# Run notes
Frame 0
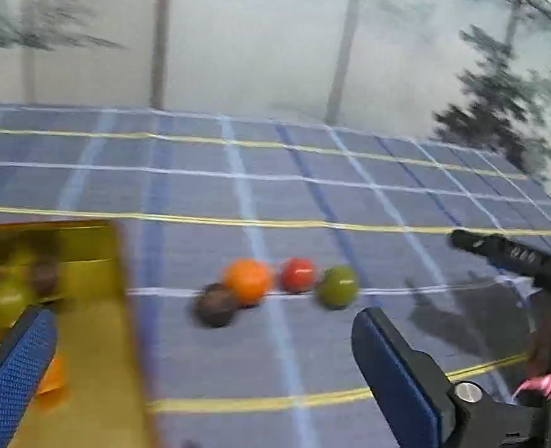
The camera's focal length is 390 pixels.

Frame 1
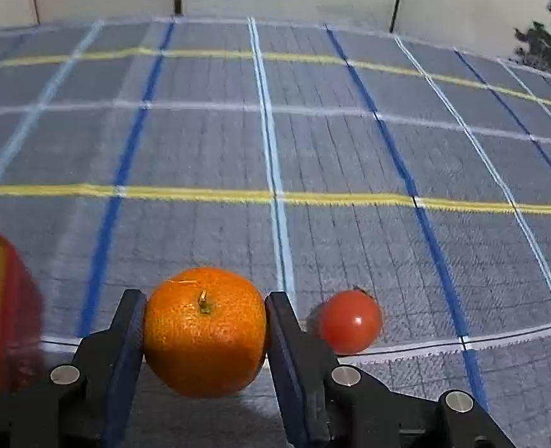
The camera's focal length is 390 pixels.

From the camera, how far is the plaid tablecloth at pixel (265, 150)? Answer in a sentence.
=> Along the camera's viewing axis, the plaid tablecloth at pixel (265, 150) is 0.290 metres out.
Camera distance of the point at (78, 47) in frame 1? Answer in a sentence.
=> The distance between the lens and the point at (78, 47) in frame 1 is 0.383 metres.
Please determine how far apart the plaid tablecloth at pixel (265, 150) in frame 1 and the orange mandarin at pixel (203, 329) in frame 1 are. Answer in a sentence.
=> The distance from the plaid tablecloth at pixel (265, 150) in frame 1 to the orange mandarin at pixel (203, 329) in frame 1 is 0.210 metres.
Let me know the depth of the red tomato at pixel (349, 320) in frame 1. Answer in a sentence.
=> The distance from the camera to the red tomato at pixel (349, 320) in frame 1 is 0.178 metres.
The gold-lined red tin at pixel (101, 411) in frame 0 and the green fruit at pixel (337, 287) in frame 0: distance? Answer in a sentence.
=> From the gold-lined red tin at pixel (101, 411) in frame 0 to the green fruit at pixel (337, 287) in frame 0 it is 0.218 metres.
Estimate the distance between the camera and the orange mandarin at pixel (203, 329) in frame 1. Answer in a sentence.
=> The estimated depth of the orange mandarin at pixel (203, 329) in frame 1 from the camera is 0.097 metres.
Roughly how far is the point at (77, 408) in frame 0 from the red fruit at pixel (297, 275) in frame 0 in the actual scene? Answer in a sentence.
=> The point at (77, 408) in frame 0 and the red fruit at pixel (297, 275) in frame 0 sit about 0.216 metres from each other.
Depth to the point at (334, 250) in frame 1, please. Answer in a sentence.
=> The scene depth at the point at (334, 250) in frame 1 is 0.236 metres.
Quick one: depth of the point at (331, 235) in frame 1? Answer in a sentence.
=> The estimated depth of the point at (331, 235) in frame 1 from the camera is 0.244 metres.
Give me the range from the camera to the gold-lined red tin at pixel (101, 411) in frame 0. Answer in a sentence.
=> The gold-lined red tin at pixel (101, 411) in frame 0 is at a depth of 0.221 metres.
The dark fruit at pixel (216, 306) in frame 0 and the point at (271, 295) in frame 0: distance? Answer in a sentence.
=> Going straight from the dark fruit at pixel (216, 306) in frame 0 to the point at (271, 295) in frame 0 covers 0.065 metres.
